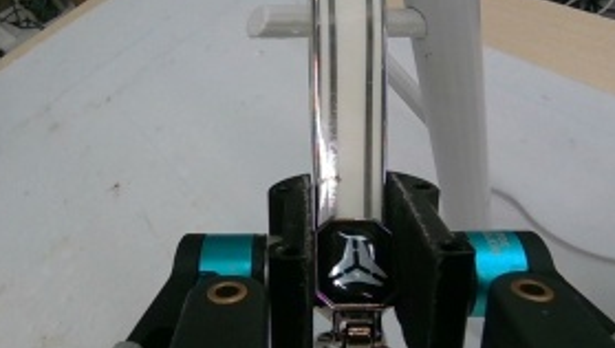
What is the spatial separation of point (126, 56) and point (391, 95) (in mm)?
278

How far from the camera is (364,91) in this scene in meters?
0.091

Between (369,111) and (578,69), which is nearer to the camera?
(369,111)

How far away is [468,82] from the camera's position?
145 mm

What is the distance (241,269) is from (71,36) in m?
0.544

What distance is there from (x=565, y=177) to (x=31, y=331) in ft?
1.029

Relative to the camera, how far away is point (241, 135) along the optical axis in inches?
13.27

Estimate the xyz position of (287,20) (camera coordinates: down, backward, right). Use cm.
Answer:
(-2.7, -8.8, -0.4)

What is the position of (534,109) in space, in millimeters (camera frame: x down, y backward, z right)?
(-37, -275, 128)

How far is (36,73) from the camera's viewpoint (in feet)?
1.642

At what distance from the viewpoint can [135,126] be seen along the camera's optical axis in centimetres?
38.4

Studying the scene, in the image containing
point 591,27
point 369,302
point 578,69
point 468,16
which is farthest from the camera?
point 591,27

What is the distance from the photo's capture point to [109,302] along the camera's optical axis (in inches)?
10.94

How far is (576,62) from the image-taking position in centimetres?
30.9

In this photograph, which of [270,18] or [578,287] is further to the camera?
[578,287]

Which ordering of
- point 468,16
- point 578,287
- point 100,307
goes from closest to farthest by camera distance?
point 468,16
point 578,287
point 100,307

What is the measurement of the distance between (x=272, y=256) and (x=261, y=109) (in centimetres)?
28.3

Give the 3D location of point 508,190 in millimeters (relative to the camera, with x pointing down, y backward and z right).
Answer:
(9, -246, 102)

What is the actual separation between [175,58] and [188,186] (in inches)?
6.42

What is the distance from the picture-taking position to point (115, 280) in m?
0.288

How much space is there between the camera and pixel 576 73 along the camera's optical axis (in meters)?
0.302

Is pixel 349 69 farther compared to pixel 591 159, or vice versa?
pixel 591 159

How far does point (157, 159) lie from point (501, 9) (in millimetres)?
276
